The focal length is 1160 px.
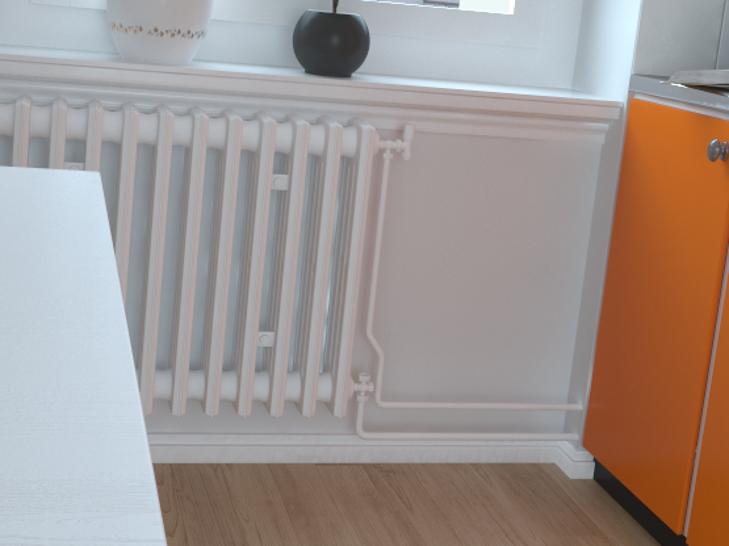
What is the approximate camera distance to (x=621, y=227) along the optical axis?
2.37m

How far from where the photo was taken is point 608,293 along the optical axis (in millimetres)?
2421

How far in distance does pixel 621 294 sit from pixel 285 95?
78 centimetres

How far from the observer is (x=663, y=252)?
2.21 meters

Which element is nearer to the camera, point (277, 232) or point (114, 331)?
point (114, 331)

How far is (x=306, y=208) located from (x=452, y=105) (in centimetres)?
36

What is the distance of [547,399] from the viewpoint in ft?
8.49

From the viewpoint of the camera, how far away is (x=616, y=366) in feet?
7.82

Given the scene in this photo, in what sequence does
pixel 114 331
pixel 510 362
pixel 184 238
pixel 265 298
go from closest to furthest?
pixel 114 331 → pixel 184 238 → pixel 265 298 → pixel 510 362

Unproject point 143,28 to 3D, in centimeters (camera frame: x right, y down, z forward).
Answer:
(-41, -45, 212)

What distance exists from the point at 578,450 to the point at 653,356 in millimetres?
378

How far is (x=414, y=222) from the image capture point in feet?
7.89

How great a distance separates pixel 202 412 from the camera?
7.86 ft

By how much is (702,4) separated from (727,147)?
0.47m

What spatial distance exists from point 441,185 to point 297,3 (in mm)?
484

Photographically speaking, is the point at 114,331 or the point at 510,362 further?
the point at 510,362

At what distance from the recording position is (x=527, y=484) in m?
2.48

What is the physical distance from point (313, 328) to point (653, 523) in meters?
0.75

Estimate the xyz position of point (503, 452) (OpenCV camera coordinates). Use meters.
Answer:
(0.30, 0.39, 2.57)

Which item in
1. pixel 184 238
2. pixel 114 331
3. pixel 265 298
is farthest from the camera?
pixel 265 298

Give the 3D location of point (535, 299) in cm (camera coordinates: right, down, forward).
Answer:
(37, 6, 252)

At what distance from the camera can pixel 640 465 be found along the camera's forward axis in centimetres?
229
